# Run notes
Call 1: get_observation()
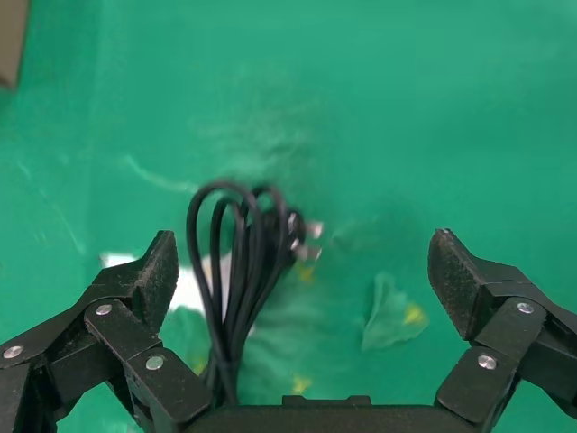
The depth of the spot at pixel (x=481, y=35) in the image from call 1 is 23.1 centimeters.
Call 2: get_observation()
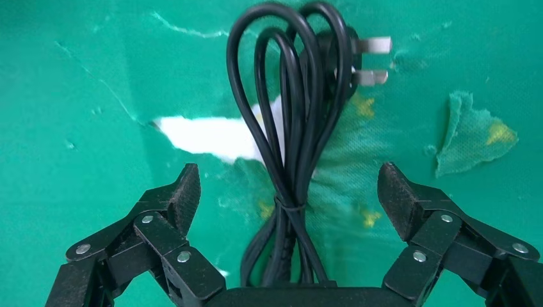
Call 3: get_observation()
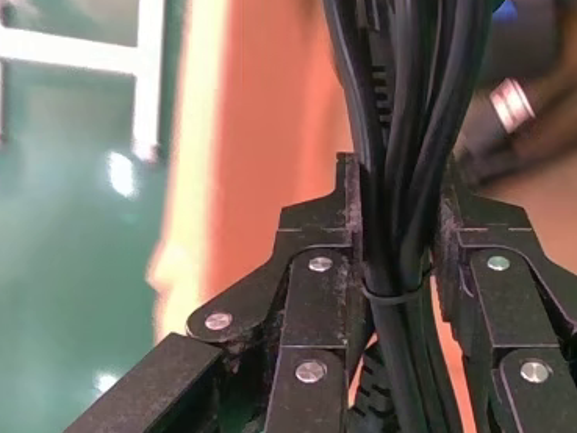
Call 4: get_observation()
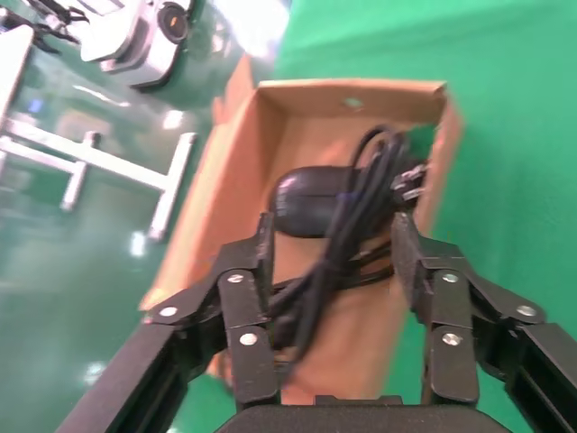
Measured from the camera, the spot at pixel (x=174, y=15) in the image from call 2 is 16.8 centimeters away.
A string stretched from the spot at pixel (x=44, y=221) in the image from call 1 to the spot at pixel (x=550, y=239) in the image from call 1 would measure 31.5 centimeters.
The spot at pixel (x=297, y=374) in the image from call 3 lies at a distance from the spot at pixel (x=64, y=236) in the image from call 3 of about 46.8 centimeters.
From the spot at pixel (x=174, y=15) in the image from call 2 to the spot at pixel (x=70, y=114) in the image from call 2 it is 11.1 centimeters.
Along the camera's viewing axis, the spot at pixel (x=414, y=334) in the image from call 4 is 26.9 centimeters out.
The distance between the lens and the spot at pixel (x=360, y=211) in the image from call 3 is 13.7 centimeters.
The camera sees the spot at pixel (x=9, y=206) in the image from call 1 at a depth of 26.0 centimeters.
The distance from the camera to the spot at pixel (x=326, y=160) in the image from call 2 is 16.9 centimeters.
